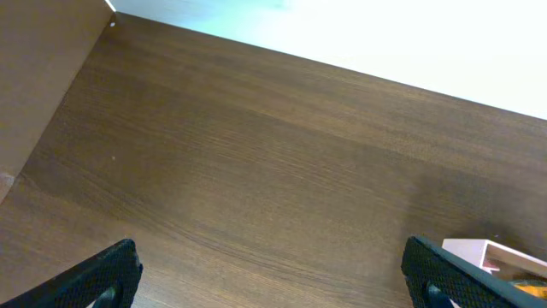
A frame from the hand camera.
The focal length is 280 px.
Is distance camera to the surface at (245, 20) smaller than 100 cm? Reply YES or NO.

YES.

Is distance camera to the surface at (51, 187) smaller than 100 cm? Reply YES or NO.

YES.

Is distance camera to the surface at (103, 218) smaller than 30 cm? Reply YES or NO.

NO.

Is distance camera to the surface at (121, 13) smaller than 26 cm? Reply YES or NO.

NO.

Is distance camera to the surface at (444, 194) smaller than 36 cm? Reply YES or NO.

NO.

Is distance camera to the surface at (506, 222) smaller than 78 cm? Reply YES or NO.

YES.

